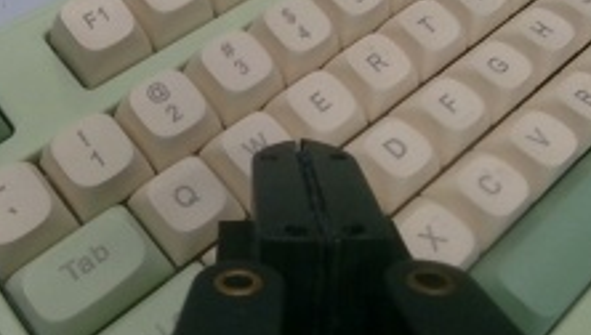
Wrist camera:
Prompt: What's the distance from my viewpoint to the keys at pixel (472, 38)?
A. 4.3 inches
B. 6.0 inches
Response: B.

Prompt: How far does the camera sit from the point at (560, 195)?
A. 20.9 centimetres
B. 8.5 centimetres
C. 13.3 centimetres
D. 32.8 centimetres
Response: C.

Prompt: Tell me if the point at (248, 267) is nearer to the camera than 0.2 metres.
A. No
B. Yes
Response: B.

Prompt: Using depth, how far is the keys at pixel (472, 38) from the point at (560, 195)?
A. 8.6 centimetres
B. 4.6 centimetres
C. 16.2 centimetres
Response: B.

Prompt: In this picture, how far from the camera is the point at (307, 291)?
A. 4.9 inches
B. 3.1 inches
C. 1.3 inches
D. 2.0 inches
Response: B.

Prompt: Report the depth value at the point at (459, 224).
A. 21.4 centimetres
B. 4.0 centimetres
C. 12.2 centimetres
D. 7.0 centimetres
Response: C.

